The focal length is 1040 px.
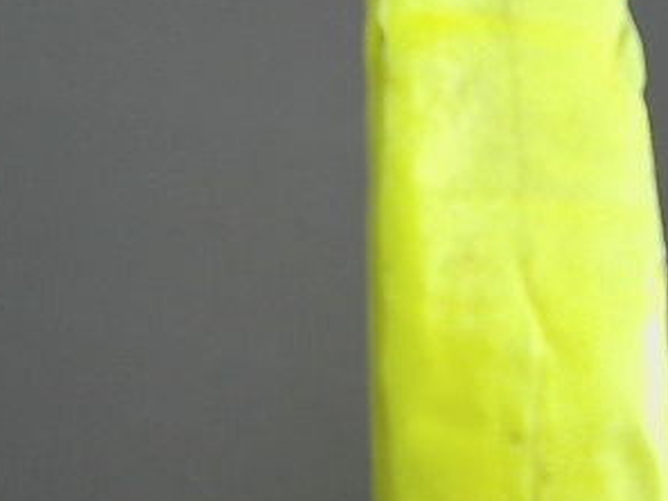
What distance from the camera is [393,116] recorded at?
131 millimetres

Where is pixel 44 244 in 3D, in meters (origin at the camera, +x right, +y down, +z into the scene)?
(-0.115, -0.003, 0.424)

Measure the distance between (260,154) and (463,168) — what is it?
0.265 metres

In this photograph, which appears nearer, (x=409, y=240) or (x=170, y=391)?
(x=409, y=240)

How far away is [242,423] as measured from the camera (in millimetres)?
381

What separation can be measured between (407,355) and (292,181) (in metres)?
0.259

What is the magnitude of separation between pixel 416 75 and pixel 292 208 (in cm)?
25.1

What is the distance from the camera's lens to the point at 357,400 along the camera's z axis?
1.193 feet

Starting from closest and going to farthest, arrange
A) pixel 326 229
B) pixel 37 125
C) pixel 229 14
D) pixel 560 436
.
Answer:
pixel 560 436
pixel 326 229
pixel 229 14
pixel 37 125

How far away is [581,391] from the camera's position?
0.121 metres

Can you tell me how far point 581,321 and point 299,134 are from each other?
0.268 metres

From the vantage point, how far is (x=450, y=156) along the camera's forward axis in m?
0.128

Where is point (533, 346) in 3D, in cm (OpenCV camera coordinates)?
(2.3, 1.1, 12.2)

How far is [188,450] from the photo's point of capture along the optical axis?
15.34 inches

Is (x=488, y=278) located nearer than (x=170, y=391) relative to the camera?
Yes

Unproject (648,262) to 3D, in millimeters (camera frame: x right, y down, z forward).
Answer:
(39, 2, 126)

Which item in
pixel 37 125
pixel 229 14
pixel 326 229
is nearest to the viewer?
pixel 326 229

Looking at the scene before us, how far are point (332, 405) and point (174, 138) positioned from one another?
120 millimetres

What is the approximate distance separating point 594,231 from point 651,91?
22.3cm

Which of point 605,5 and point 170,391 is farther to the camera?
point 170,391

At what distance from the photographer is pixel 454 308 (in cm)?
12.5

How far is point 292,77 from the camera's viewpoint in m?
0.385

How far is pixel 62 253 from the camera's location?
42.0cm
